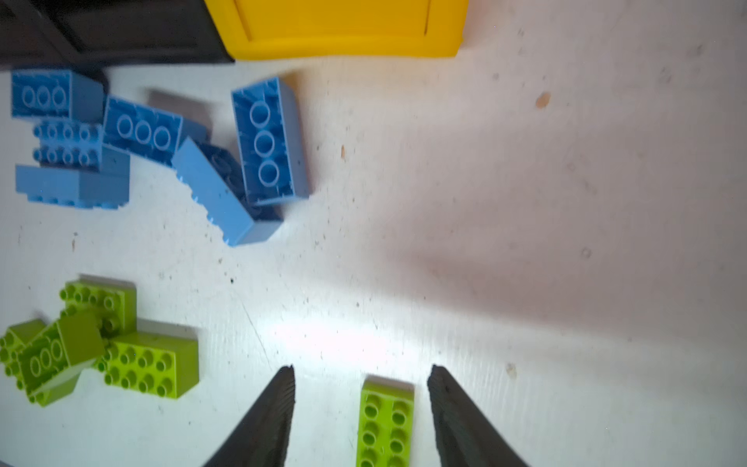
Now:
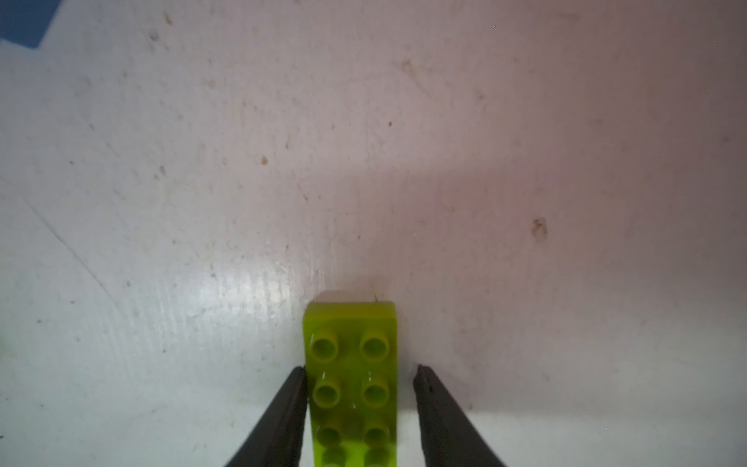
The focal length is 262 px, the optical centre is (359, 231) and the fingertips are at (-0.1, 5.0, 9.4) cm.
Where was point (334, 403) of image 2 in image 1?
[372, 446]
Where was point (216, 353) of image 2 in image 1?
[314, 403]
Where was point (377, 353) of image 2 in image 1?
[399, 422]
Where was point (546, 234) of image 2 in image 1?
[516, 374]
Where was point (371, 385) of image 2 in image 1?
[394, 440]
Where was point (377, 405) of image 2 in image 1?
[397, 453]
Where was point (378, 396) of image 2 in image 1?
[398, 448]
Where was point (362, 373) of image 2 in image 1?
[390, 431]
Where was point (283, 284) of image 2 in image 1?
[357, 370]
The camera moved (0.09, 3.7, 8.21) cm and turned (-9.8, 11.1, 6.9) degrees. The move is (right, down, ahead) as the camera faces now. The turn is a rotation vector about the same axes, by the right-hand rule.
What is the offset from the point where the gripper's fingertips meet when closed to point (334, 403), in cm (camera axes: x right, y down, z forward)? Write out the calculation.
Match in image 1: (372, 446)
Lens distortion: small, but non-square pixels can throw off triangulation
Depth by eye ≈ 8.6 cm
Right of the camera ≈ -0.8 cm
Down from the camera ≈ 5.3 cm
Offset = (right, down, depth) − fingertips = (-0.8, 5.3, 8.6) − (-0.1, 5.0, 9.4) = (-0.7, 0.3, -0.8) cm
Would closing now pinch that exact spot? yes
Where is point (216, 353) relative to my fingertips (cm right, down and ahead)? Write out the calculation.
Match in image 1: (314, 403)
Lens distortion: small
With the camera's turn undone = (314, 403) rotated by (9.8, -11.1, -6.9) degrees = (284, 357)
Parallax in x = 284 − 216 = 68 px
Pixels from centre = 284 − 359 = -75 px
Depth = (focal length × move right − pixels from centre × move ahead) / parallax = (262 × 0.09 − (-75) × 8.21) / 68 = (23.58 − (-615.75)) / 68 = 639.33 / 68 = 9.4 cm
Right of the camera ≈ -5.1 cm
Down from the camera ≈ 4.1 cm
Offset = (right, down, depth) − fingertips = (-5.1, 4.1, 9.4) − (-0.1, 5.0, 9.4) = (-5.0, -0.9, 0.0) cm
Would closing now pinch that exact spot? no
